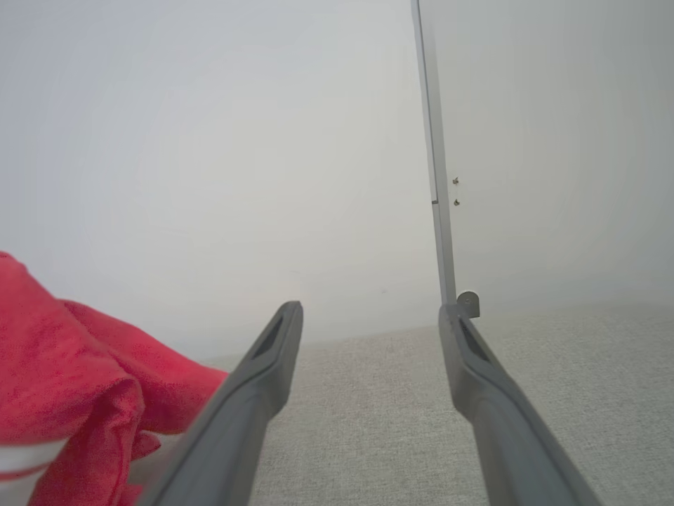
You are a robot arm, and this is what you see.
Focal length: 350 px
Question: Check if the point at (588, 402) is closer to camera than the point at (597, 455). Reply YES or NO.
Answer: NO

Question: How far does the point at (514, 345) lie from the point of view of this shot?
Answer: 32.0 cm

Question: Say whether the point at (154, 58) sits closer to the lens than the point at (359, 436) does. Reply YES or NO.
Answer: NO

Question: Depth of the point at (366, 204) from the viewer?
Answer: 53.4 cm

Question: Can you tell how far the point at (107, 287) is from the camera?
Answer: 59.9 cm

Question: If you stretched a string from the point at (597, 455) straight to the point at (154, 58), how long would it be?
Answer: 62.7 cm

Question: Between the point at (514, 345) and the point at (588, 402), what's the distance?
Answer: 8.3 cm

